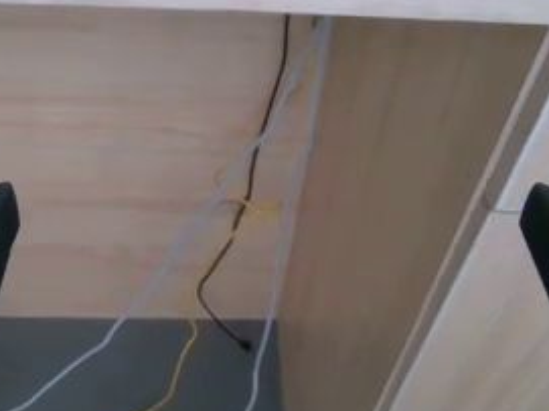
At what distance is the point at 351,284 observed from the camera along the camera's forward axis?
74.0 cm

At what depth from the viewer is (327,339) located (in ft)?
2.77

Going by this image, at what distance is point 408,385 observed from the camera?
572mm

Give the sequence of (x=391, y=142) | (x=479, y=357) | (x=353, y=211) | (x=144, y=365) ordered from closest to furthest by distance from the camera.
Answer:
(x=479, y=357) < (x=391, y=142) < (x=353, y=211) < (x=144, y=365)

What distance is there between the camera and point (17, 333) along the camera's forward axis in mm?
1217

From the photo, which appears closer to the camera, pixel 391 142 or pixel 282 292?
pixel 391 142

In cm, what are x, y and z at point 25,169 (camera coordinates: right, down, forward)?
(-38.1, -5.5, 100.2)

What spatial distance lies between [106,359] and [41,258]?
222 millimetres

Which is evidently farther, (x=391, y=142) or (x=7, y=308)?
(x=7, y=308)

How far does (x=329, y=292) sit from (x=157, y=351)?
0.50 m

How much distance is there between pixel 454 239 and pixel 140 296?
33.72 inches

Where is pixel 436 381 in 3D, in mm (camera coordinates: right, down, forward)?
(134, 148, 567)

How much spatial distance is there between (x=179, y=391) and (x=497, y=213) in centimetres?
87.3

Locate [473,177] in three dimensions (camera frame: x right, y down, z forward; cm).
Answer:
(12.6, -1.8, 44.0)

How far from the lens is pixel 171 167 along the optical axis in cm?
101.7

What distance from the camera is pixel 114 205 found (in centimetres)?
106.5

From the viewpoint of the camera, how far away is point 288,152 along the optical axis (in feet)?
3.28

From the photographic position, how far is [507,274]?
0.47m

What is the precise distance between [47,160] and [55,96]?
4.75 inches

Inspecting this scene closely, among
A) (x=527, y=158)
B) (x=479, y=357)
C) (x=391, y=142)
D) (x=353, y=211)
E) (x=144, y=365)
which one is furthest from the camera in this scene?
(x=144, y=365)

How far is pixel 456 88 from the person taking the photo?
18.75 inches

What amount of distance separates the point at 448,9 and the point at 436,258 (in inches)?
9.06

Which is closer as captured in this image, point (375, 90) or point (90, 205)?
point (375, 90)
